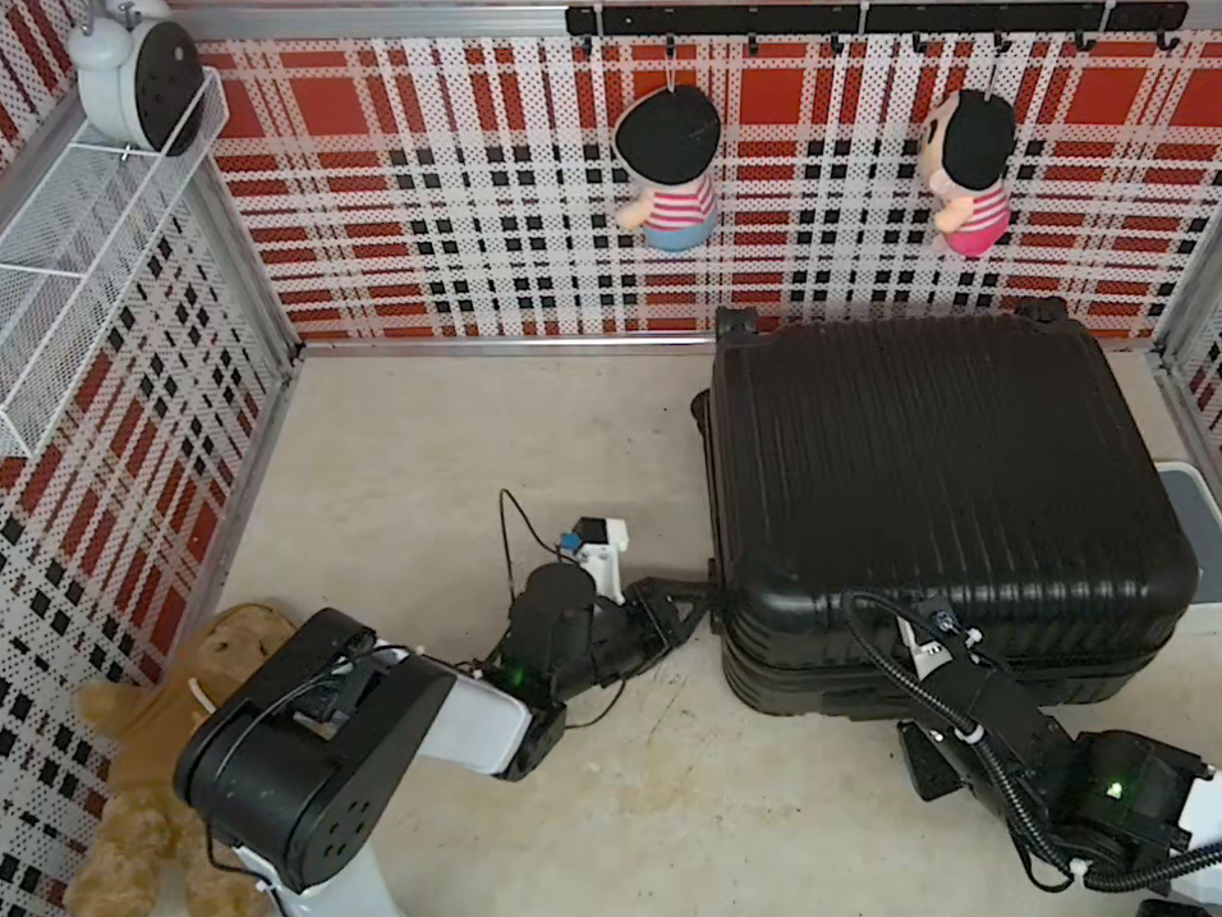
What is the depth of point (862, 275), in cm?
123.1
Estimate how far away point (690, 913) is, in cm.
80.6
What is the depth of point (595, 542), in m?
0.87
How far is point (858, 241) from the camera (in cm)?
118.7
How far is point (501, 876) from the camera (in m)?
0.83
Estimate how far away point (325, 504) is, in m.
1.08
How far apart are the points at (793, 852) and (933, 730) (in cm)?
31.8
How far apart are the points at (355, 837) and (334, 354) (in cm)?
90.4
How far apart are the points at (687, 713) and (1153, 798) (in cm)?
46.4
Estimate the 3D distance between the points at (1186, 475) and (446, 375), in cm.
90.2
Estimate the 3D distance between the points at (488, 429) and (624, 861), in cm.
54.0
